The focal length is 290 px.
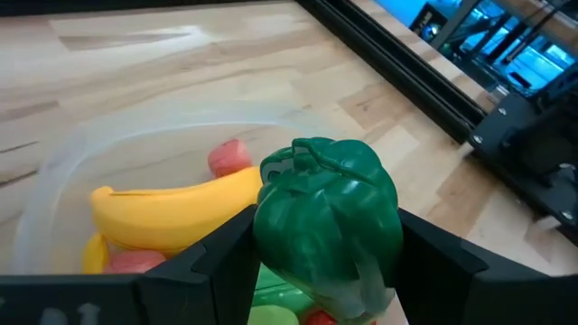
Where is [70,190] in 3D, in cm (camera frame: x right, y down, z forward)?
(-12.8, 1.4, 16.7)

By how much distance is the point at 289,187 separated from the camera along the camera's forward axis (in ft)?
0.289

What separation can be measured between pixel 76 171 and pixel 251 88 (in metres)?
0.157

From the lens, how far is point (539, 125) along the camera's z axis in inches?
11.74

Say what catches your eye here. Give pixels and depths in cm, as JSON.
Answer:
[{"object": "green pepper", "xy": [330, 221], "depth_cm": 7.9}]

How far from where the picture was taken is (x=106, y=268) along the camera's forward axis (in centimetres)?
13.0

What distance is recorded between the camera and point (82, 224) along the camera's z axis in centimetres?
15.9

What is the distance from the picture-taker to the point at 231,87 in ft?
0.878

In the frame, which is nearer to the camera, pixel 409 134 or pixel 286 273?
pixel 286 273

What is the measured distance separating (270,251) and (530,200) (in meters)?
0.343

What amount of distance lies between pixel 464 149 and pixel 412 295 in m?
0.303

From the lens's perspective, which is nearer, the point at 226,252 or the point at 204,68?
the point at 226,252

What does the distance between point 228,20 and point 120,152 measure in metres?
0.215

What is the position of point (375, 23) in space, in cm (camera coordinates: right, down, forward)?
(12.4, -21.0, 43.1)

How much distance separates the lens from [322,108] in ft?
0.968

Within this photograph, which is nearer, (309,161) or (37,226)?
(309,161)

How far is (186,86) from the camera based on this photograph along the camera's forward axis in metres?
0.249

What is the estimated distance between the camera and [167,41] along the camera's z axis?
0.274 m
